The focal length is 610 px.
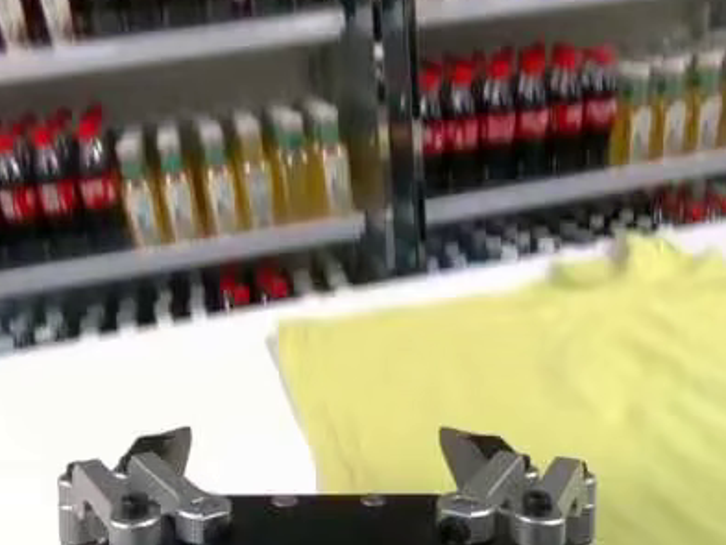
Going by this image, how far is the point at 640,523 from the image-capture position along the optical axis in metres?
0.291

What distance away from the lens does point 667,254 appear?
498 mm

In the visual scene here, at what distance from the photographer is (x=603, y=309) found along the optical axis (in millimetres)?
438

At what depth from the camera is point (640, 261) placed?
49.0 cm

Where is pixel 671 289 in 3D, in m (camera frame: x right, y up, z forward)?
(0.215, -0.012, 0.458)

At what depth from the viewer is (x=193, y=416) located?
1.154 ft

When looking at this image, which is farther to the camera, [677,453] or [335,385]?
[335,385]

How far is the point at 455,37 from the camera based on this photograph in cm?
110.5

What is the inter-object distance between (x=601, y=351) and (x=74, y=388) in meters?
0.336

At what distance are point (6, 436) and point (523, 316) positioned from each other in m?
0.345

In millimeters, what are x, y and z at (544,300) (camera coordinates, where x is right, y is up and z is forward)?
(128, -20, 456)

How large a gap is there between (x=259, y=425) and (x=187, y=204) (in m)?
0.550

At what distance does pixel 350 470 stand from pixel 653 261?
30.2cm

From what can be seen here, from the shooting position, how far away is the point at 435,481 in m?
0.316

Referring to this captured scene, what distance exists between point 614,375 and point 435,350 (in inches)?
4.14

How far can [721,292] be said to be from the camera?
0.451m

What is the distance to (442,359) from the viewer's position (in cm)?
40.0

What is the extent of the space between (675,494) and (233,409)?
0.760 ft

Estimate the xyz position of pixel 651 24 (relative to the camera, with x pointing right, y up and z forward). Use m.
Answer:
(0.537, 0.466, 1.229)
